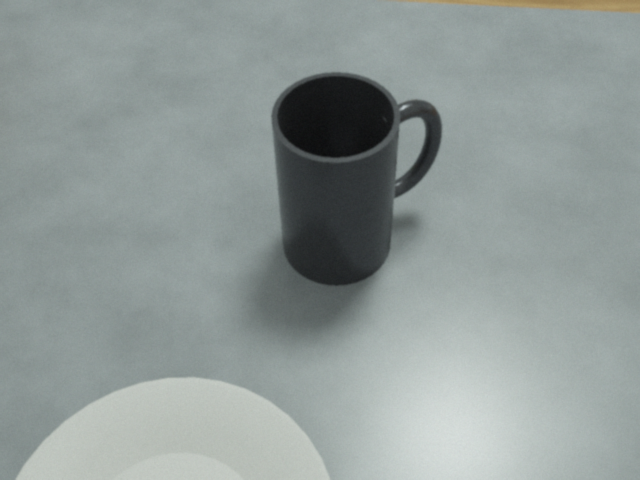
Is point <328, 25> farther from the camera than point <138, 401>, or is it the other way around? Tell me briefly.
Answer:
point <328, 25>
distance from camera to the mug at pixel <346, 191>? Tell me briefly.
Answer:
It's 0.42 m away.
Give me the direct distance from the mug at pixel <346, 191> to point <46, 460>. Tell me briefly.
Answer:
About 0.20 m, straight-line.
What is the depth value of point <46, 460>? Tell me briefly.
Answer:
The depth is 0.41 m.
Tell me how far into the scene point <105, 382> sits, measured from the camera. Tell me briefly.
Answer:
Looks like 0.45 m.
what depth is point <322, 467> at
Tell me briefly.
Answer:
It's about 0.40 m away.
